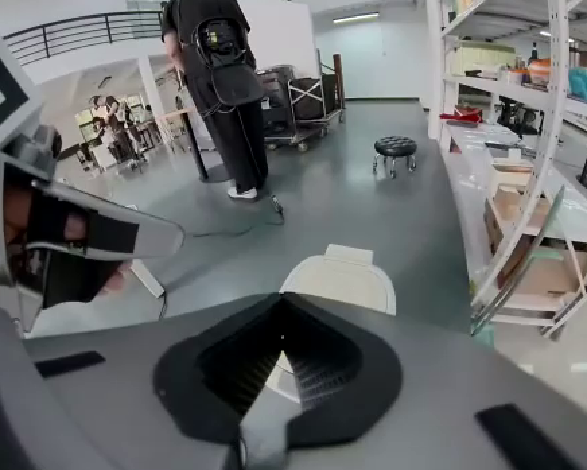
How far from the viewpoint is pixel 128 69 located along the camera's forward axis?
354.3cm

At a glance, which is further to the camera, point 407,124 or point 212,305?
point 407,124

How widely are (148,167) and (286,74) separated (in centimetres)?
266.9

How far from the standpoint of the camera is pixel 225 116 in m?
1.016

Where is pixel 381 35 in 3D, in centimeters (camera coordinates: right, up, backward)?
(222.4, 455.2, -321.2)

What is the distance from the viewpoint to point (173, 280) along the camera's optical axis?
964mm

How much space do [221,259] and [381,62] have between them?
5645 mm

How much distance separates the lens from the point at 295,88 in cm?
228.5

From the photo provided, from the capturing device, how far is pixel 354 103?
4.522m

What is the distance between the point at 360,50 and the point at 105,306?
6292 millimetres

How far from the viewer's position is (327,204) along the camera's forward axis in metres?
1.292

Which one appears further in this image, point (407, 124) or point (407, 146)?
point (407, 124)

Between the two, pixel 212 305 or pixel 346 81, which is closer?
pixel 212 305

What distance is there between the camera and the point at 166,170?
2.462 metres

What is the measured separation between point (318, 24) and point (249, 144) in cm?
536.1

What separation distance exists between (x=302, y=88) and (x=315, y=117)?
1.477 ft

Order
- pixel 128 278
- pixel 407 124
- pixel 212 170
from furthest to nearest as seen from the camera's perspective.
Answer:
pixel 407 124 → pixel 212 170 → pixel 128 278

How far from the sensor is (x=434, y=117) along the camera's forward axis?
1.740 metres

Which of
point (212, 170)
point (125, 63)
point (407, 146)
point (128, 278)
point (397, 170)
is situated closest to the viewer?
point (128, 278)

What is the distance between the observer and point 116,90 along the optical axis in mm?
4328

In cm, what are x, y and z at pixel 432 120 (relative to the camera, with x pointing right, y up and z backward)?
(156.5, 117.8, -177.9)

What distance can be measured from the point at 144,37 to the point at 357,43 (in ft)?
18.508

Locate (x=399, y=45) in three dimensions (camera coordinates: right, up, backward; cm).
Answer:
(260.9, 426.3, -321.0)
